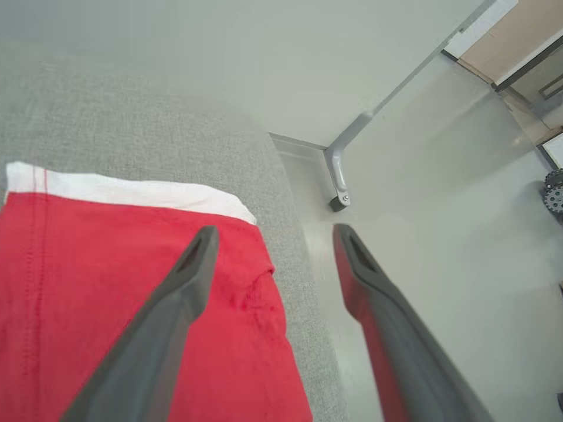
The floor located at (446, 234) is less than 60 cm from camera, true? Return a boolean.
False
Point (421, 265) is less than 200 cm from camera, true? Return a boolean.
True
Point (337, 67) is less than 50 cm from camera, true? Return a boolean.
False
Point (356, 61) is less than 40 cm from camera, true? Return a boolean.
False
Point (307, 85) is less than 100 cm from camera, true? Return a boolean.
True
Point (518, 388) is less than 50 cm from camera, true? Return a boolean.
False
